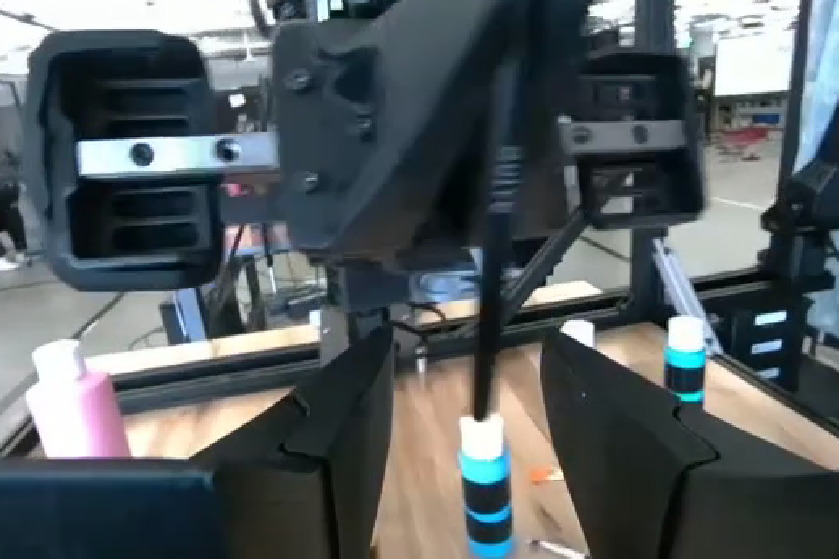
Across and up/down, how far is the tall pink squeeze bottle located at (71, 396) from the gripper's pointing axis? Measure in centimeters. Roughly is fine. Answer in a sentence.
To line the gripper up with the tall pink squeeze bottle located at (71, 396) in its own frame, it should move 25 centimeters left and 14 centimeters down.

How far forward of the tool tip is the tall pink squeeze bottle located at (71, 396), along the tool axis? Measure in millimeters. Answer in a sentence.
Projected onto the approach axis, the distance from the fingertips to the tall pink squeeze bottle located at (71, 396) comes to 204 millimeters.

